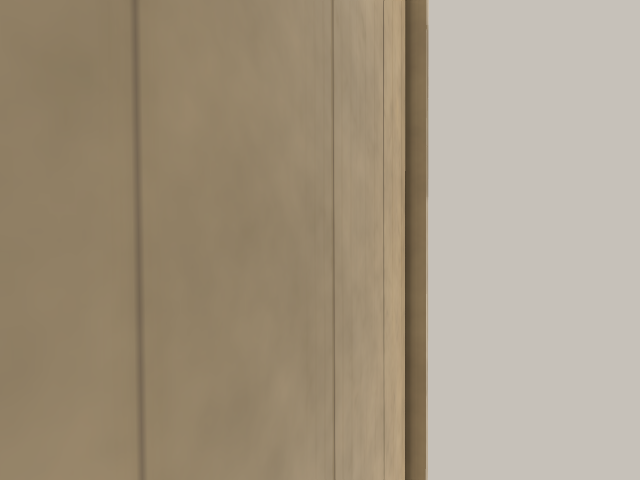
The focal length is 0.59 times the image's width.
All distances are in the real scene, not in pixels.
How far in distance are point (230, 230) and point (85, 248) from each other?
10.2 cm

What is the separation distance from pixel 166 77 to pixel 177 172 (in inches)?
1.91

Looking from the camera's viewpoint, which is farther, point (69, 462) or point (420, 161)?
point (420, 161)

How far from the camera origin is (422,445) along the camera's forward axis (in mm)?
931

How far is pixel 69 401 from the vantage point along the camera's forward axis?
150 millimetres

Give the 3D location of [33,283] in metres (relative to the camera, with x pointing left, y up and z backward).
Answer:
(0.103, -0.016, -0.138)

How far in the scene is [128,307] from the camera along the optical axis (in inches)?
6.93

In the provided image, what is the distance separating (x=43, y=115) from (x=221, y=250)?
121 mm

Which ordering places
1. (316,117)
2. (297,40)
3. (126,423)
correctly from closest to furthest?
(126,423) → (297,40) → (316,117)

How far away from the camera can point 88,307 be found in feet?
0.517

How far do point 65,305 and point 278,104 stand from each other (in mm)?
224

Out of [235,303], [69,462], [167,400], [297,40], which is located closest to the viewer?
[69,462]

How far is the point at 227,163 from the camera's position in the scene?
0.248 meters

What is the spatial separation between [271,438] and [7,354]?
0.728 feet

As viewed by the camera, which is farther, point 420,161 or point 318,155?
point 420,161

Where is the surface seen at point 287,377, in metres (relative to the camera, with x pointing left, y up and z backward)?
(0.028, -0.119, -0.331)

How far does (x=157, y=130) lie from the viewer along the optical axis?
7.56 inches

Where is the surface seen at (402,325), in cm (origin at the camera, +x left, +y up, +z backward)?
(-19.5, -20.2, -90.3)

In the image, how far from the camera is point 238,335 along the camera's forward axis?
0.260m

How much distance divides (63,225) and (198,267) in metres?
0.082

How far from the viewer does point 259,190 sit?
0.286m

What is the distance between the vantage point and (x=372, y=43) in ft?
2.018

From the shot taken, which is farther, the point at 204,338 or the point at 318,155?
the point at 318,155
